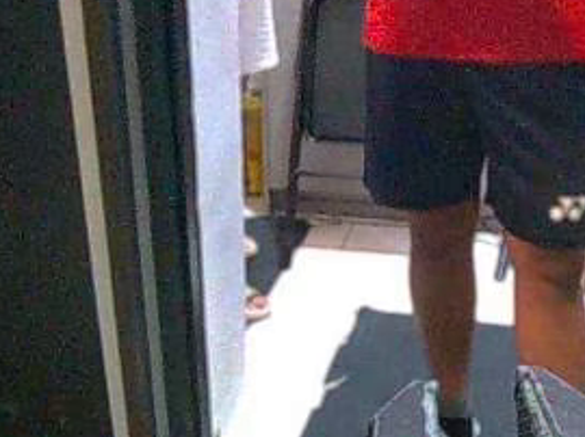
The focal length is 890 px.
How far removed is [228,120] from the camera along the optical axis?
1.21 metres

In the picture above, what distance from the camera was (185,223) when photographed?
1088mm

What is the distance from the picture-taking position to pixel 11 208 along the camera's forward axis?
28.4cm

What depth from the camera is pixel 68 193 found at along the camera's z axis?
0.32m

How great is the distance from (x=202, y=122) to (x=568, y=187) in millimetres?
475

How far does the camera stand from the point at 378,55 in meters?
1.17

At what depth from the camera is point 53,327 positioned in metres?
0.32

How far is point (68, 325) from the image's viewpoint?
32.9 cm

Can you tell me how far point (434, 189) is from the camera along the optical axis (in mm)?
1198

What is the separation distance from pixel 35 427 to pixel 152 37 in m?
0.74

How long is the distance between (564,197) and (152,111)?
53.1cm

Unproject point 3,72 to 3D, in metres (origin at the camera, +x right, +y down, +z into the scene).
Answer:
(-0.086, -0.043, 0.276)

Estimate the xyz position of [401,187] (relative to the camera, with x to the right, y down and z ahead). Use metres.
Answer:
(0.151, -0.040, 1.209)

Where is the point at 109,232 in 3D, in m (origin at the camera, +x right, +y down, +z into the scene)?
(-0.196, 0.018, 0.976)

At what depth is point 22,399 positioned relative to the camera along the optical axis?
295 millimetres
